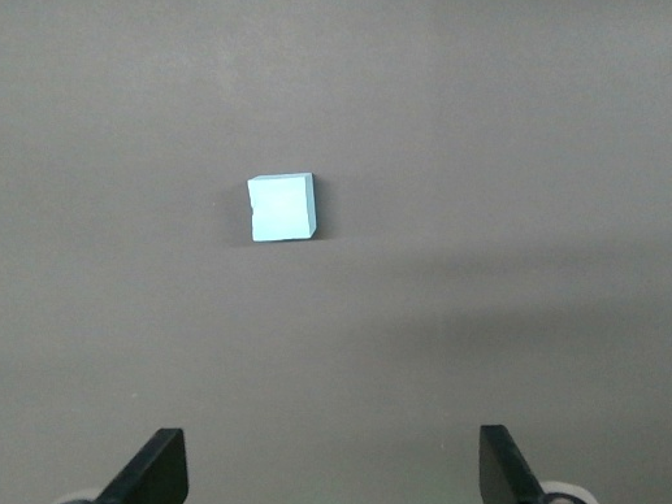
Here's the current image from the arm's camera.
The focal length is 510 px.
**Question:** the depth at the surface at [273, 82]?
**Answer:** That's 54.0 centimetres.

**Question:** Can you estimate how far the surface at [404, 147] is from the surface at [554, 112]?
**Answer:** Roughly 16.4 centimetres in a straight line.

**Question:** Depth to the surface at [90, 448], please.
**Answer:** Looks like 64.4 centimetres.

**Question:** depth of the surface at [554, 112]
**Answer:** 52.8 centimetres, roughly.

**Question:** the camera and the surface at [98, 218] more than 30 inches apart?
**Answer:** Nope

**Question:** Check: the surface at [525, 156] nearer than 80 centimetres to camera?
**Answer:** Yep

